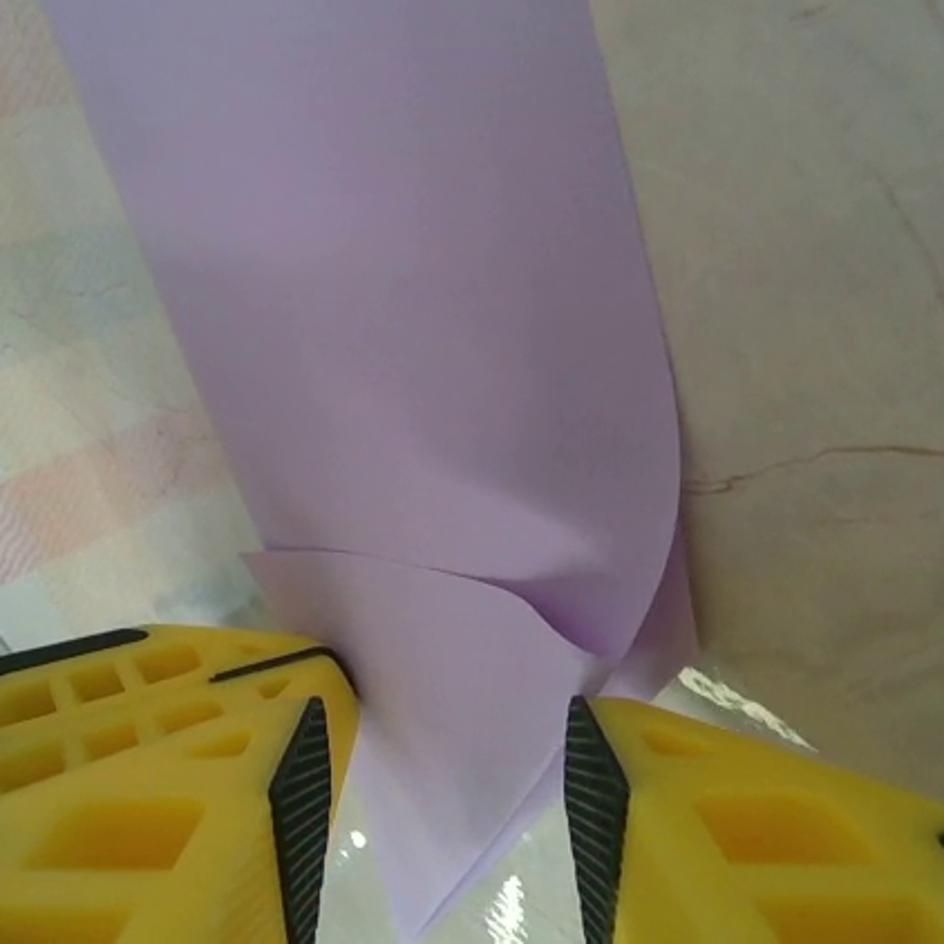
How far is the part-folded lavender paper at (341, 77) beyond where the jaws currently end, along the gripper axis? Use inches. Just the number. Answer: 1.5
